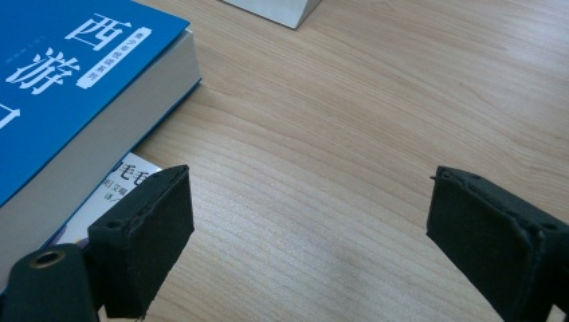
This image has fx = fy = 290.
Relative to the camera, the spot at pixel 70,16 sits at a depth of 15.3 centimeters.
The blue book @ 66,74 is at a depth of 13.3 centimeters.
The spot at pixel 301,20 lies at roughly 22.6 centimeters from the camera.
